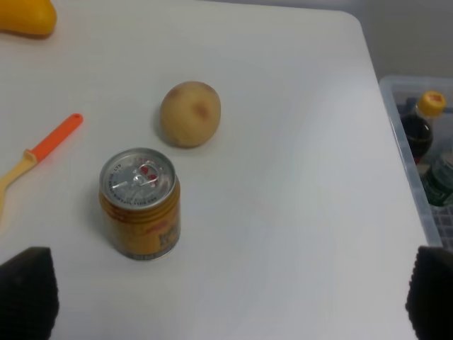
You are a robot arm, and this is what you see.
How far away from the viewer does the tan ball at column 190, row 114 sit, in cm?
About 44.6 cm

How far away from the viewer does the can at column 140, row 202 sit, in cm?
About 33.1 cm

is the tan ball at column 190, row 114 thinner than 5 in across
Yes

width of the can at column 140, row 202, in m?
About 0.062 m

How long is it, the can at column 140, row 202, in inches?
About 3.9 in

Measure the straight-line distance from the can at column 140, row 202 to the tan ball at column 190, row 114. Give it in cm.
About 14.4 cm

